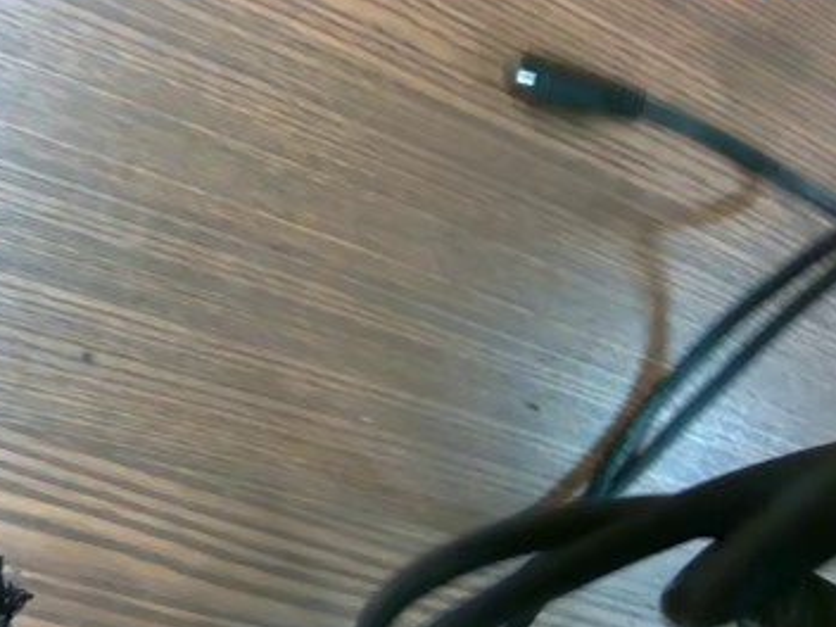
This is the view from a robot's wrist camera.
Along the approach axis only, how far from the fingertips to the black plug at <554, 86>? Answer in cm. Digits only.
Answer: 15.3
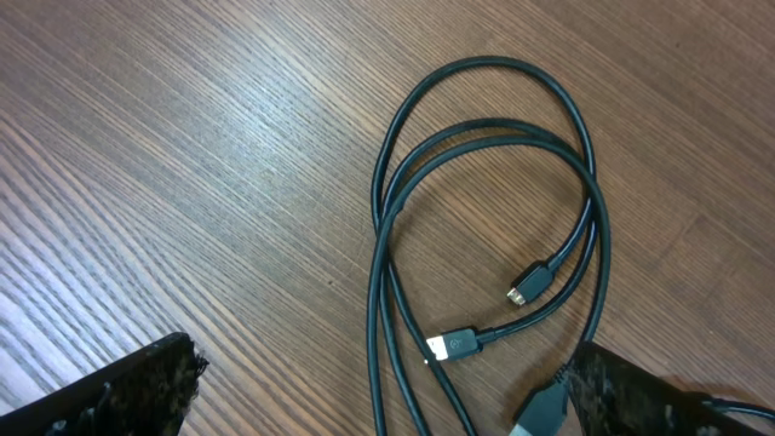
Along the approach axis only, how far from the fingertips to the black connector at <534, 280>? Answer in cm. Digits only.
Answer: 10.8
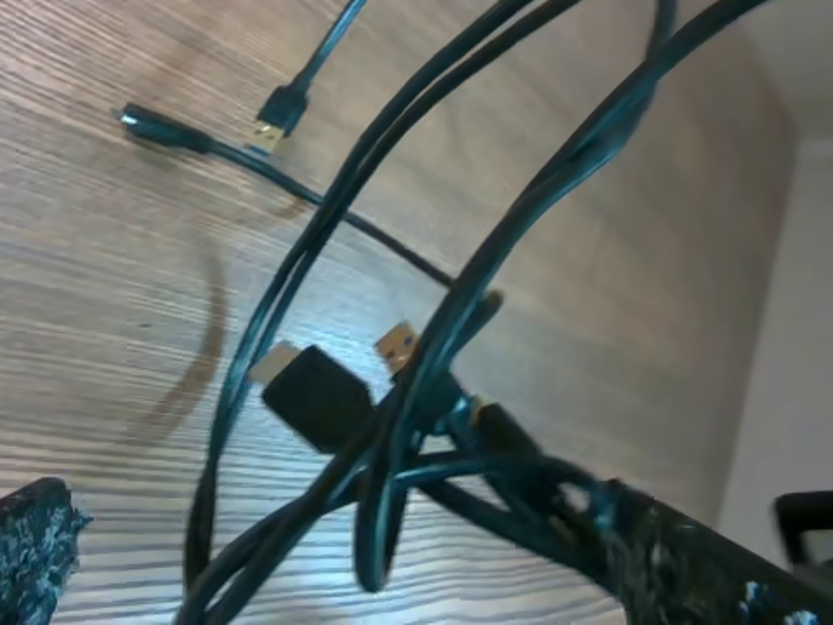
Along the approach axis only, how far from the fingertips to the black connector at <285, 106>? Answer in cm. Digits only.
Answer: 22.5
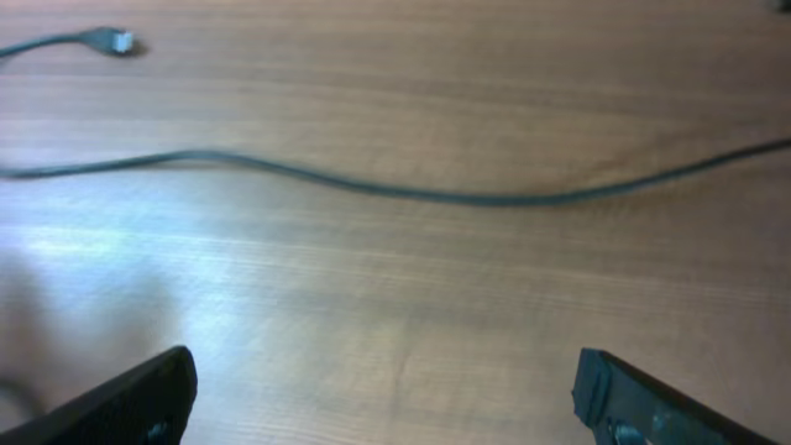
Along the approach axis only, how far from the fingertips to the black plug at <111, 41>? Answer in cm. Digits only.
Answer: 29.4
